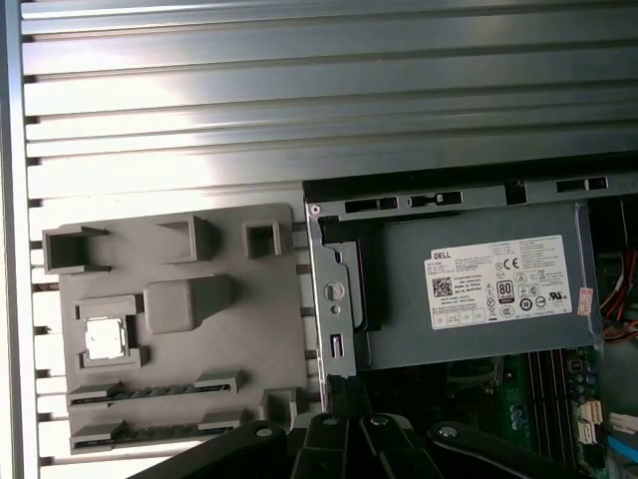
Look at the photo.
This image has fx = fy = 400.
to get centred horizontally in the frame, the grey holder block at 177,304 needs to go right.
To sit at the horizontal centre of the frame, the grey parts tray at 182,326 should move right.
